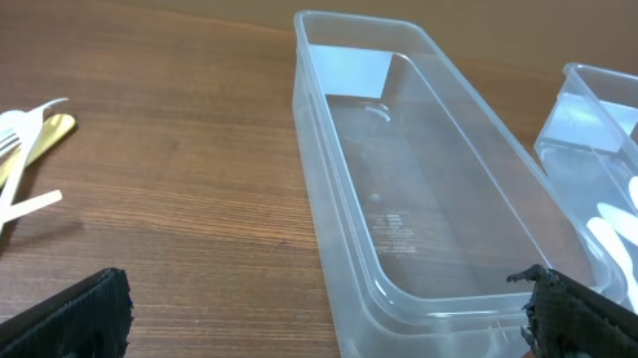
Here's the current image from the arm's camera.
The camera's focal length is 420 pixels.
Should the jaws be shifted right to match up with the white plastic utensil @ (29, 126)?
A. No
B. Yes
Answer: A.
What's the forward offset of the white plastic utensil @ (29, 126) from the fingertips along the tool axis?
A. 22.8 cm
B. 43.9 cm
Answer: A.
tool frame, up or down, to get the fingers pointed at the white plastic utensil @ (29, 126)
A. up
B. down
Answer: B.
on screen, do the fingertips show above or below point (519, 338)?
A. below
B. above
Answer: B.
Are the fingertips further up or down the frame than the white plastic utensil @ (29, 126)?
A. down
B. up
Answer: A.
